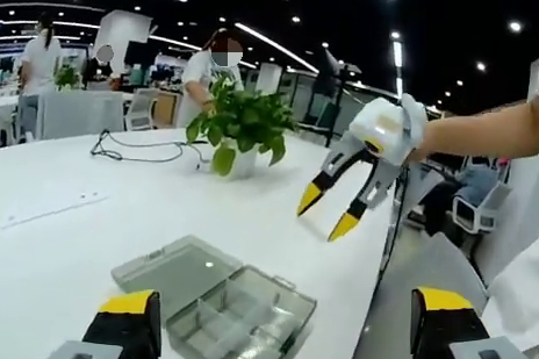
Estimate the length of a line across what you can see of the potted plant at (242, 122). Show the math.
Physical span ≈ 27.2 cm
Opposite edges: (223, 176), (253, 92)
Apparent span = √((253 − 223)² + (176 − 92)²) = 89 px
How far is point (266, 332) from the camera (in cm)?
27.6
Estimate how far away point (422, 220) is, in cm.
269.6
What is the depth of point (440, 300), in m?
0.085
